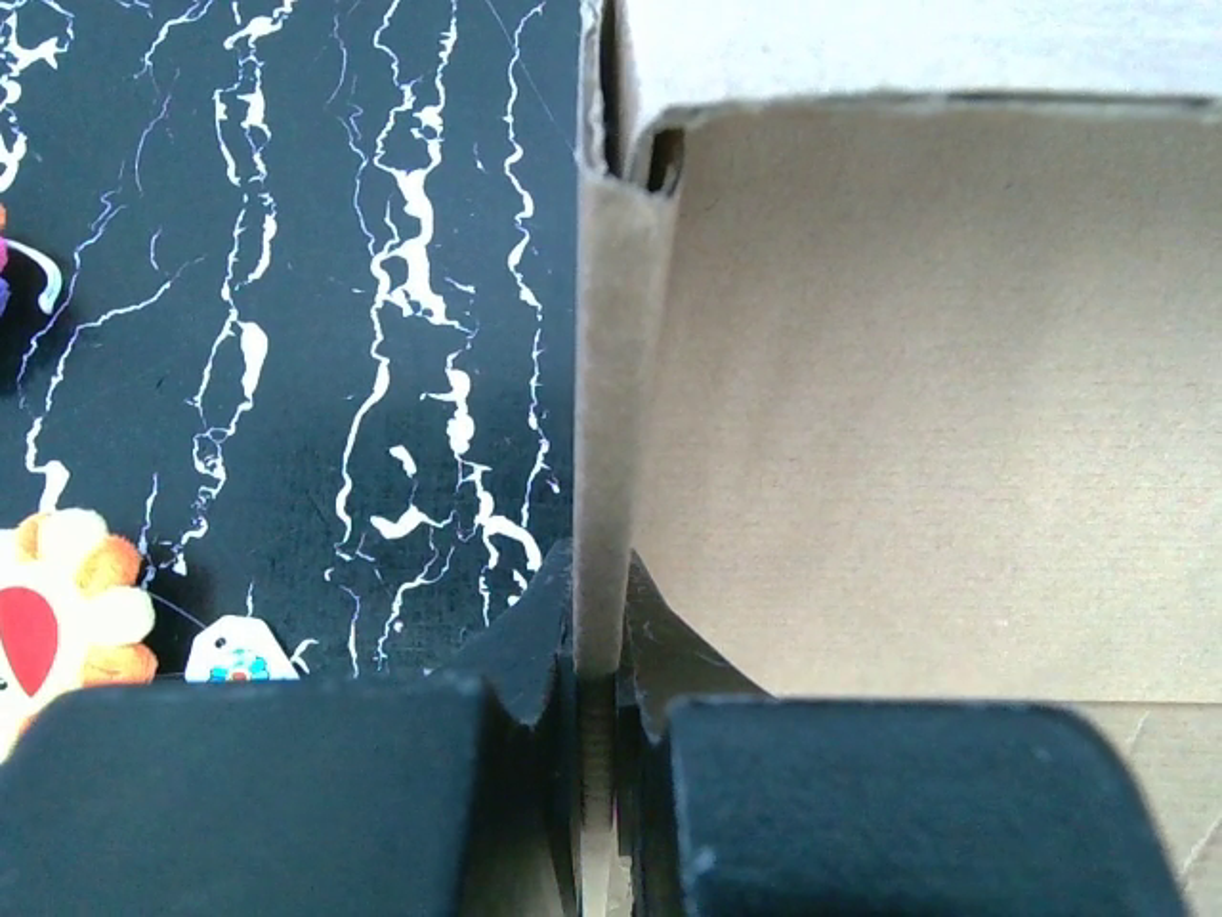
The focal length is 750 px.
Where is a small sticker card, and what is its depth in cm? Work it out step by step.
Position in the image: (235, 648)
Opposite edges: (191, 648), (281, 648)
Apparent size = 281 - 191 = 90 px
True size ~ 2.6 cm
Distance = focal length * true size / apparent size = 750 * 2.6 / 90 = 21.7 cm
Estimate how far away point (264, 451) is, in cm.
23.3
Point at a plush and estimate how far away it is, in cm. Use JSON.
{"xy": [73, 606], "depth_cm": 19.5}
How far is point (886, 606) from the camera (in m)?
0.18
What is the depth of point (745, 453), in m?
0.15
